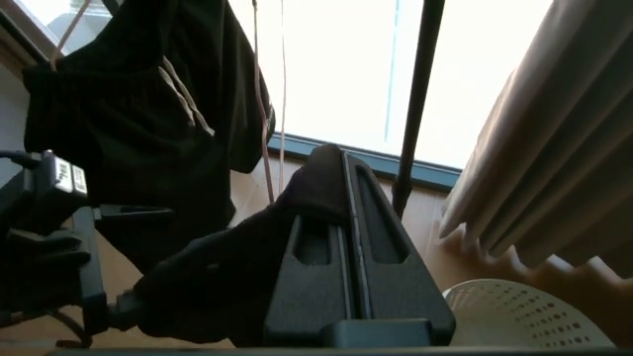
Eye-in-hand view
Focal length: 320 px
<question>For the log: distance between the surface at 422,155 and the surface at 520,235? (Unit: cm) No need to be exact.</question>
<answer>approximately 54 centimetres</answer>
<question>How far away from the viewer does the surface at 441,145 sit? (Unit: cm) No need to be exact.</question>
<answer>approximately 144 centimetres</answer>
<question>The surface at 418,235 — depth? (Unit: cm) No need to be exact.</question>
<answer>approximately 129 centimetres</answer>
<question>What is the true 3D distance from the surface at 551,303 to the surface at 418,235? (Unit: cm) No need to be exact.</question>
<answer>approximately 50 centimetres</answer>
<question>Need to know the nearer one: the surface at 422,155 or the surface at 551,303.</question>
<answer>the surface at 551,303</answer>
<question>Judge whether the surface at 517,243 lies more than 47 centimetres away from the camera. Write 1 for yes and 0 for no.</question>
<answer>1</answer>
